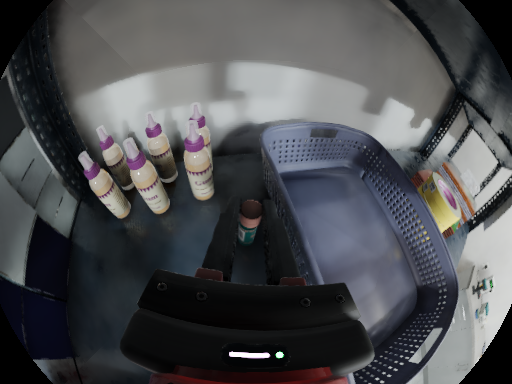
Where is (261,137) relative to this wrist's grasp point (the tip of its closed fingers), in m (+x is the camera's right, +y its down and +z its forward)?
(0.012, -0.086, 0.048)

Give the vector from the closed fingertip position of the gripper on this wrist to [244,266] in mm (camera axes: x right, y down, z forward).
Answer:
(-10, 80, 28)

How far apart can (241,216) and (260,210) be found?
0.019 m

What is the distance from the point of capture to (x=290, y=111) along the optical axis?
0.293 m

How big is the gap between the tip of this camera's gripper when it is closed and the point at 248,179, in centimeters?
11.9

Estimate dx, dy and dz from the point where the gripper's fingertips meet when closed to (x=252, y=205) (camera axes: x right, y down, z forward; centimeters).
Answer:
(0.1, -0.1, -1.0)

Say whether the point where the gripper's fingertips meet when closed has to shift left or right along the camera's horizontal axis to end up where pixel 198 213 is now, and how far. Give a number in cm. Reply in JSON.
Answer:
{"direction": "left", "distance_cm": 7.9}

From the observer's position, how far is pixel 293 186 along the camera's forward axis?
0.923ft

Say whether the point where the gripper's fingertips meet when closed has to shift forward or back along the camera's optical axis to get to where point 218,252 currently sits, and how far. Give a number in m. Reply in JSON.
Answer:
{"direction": "back", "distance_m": 0.083}

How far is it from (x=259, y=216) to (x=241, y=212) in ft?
0.055

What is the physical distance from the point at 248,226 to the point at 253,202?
24 millimetres

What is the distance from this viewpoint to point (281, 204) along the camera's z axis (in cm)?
18.8

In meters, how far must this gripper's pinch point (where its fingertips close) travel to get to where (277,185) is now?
0.039

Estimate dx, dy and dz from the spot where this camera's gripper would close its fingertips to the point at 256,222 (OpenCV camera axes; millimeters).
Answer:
(5, 15, -10)

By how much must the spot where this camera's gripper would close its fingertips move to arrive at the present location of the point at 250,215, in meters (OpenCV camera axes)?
(-0.001, 0.008, -0.017)

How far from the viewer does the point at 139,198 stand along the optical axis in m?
0.232

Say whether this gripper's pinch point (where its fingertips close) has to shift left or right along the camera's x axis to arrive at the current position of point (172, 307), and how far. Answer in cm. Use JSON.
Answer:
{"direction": "left", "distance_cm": 2.3}

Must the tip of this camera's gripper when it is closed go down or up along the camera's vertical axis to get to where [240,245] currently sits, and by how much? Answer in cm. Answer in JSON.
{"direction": "down", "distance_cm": 5.7}

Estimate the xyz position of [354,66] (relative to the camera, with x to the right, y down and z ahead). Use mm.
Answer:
(192, -244, 223)

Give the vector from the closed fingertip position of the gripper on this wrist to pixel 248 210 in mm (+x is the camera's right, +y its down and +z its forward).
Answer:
(-3, 3, -14)
